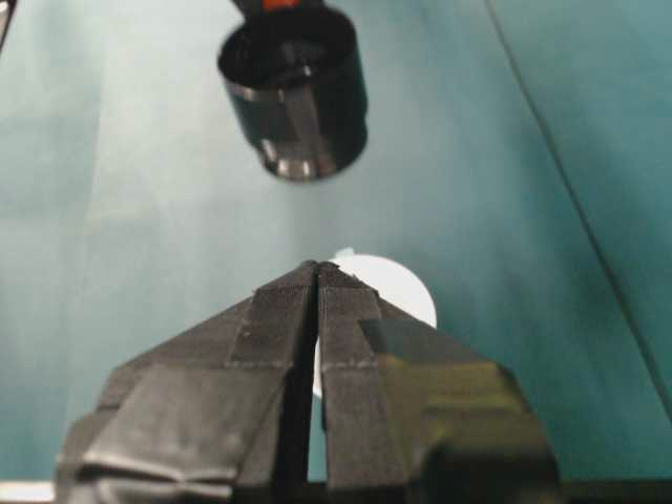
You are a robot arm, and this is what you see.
- The paper cup seen at x=404, y=289 further away than the spot at x=239, y=202?
- No.
- Given the spot at x=543, y=317 and the spot at x=83, y=272, return the one farther from the camera.
- The spot at x=83, y=272.
- Say which is more distant from the camera: the spot at x=62, y=225 or the spot at x=431, y=287.
- The spot at x=62, y=225.
- For this image, determine the depth of the spot at x=551, y=128. Give it in cm.
- Around 46.7 cm.
- How far is the spot at x=543, y=317 from the paper cup seen at x=404, y=289 in cm?
- Around 10.3 cm.
- The spot at x=201, y=213 — depth in cm?
- Around 47.7 cm.
